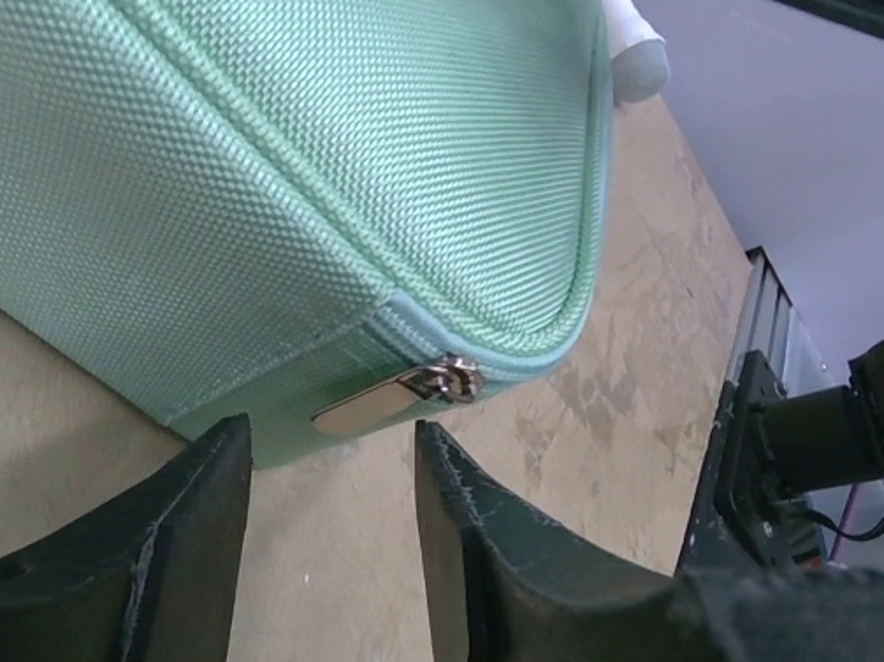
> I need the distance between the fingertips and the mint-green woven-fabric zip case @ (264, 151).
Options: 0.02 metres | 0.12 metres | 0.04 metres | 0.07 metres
0.07 metres
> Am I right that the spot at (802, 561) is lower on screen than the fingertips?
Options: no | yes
yes
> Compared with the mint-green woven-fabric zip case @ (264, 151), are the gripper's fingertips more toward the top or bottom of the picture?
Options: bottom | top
bottom
